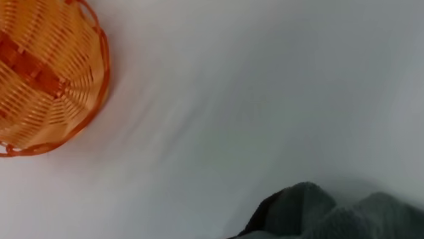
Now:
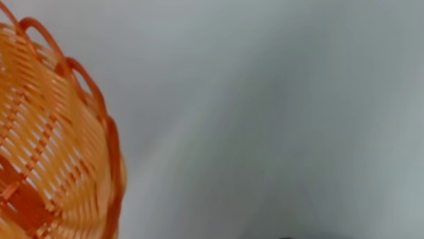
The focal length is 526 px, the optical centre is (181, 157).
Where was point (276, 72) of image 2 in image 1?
[295, 11]
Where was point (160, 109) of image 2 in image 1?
[174, 52]
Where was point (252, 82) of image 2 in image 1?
[270, 22]
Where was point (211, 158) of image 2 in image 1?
[227, 103]
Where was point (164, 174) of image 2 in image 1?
[179, 120]
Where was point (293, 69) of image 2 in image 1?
[313, 7]
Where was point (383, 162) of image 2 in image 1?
[406, 102]
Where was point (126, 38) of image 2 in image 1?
out of view
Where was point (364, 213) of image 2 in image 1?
[385, 156]
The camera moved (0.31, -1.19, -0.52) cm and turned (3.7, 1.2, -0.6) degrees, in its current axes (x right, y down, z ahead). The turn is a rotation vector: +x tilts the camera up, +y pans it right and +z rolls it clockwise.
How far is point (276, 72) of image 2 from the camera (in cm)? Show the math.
Match in image 1: (295, 11)
Lens distortion: small
Without the rotation = (295, 11) rotated by (-3.7, -1.2, 0.6) degrees = (283, 49)
Parallax in y = 49 - 72 = -23 px
Pixels from centre = 49 - 157 = -108 px
Depth = (focal length · move down - pixels from centre · move ahead) / parallax = (526 · (-1.19) - (-108) · (-0.52)) / (-23) = (-625.94 - 56.16) / (-23) = -682.1 / (-23) = 29.7 cm
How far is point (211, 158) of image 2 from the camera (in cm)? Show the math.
Match in image 1: (227, 103)
Lens distortion: small
Without the rotation = (227, 103) rotated by (-3.7, -1.2, 0.6) degrees = (216, 138)
Parallax in y = 138 - 158 = -20 px
Pixels from centre = 138 - 157 = -19 px
Depth = (focal length · move down - pixels from centre · move ahead) / parallax = (526 · (-1.19) - (-19) · (-0.52)) / (-20) = (-625.94 - 9.88) / (-20) = -635.82 / (-20) = 31.8 cm
